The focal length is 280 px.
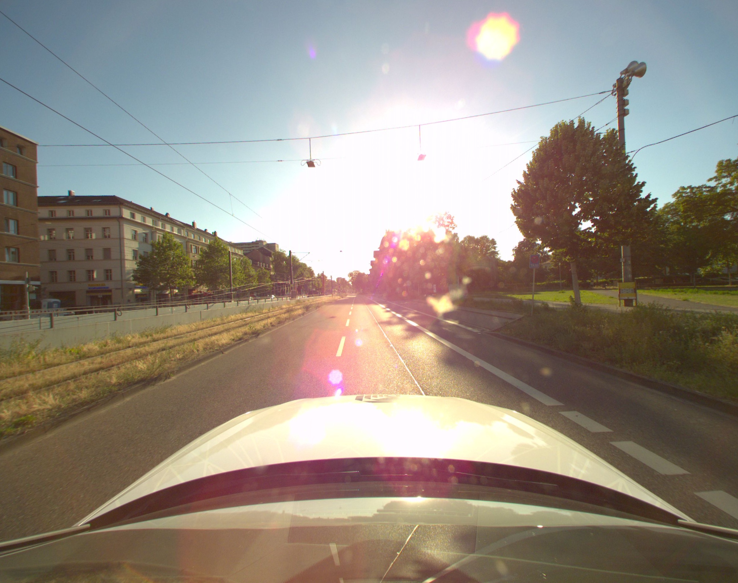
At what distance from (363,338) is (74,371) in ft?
21.5

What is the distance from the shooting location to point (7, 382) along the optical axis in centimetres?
495

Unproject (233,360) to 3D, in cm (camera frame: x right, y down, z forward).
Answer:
(-322, 160, 631)

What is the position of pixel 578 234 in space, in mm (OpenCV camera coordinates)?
(8177, -2194, 11038)

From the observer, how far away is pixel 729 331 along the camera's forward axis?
4.60 m

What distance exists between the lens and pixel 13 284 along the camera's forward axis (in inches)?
1195

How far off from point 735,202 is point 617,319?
42.8 m

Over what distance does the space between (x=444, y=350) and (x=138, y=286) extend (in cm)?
5883

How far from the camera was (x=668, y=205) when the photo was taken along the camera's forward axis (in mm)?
48923

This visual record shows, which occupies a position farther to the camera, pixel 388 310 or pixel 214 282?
pixel 214 282

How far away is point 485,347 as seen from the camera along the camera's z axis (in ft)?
24.1

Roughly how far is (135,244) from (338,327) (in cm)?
5394

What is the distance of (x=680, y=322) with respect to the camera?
6.28m

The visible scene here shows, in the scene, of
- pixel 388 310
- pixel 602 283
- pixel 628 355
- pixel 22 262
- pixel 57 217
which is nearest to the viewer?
pixel 628 355

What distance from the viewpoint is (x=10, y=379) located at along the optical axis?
509 centimetres

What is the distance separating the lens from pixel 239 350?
7.46m

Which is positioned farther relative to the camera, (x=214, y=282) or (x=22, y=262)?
(x=214, y=282)

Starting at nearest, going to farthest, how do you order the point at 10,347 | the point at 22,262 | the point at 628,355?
the point at 628,355, the point at 10,347, the point at 22,262

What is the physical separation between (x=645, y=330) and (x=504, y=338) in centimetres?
329

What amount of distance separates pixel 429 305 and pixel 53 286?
59.6 meters

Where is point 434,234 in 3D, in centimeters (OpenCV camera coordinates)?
(1378, -1246, 6307)

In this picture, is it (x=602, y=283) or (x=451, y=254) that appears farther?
(x=602, y=283)

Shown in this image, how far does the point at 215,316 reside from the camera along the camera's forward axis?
53.4ft
